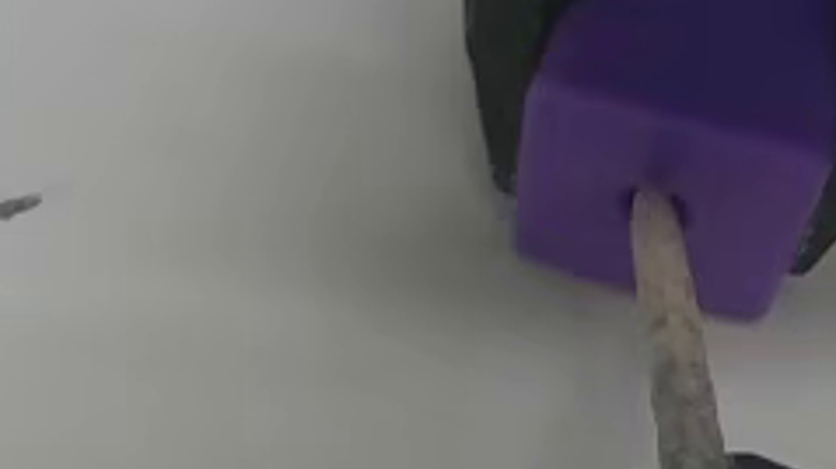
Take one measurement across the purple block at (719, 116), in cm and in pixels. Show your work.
True size ≈ 2.9 cm
Edges: (539, 67), (835, 149)
Apparent size = √((835 - 539)² + (149 - 67)²) = 307 px
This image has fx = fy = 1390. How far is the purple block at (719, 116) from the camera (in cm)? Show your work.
Depth = focal length · true size / apparent size = 1390 · 2.9 / 307 = 13.1 cm
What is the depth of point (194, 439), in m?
0.15
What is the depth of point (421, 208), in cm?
16.0
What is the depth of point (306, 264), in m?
0.16
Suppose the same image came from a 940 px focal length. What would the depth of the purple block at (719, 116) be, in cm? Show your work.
Depth = focal length · true size / apparent size = 940 · 2.9 / 307 = 8.9 cm
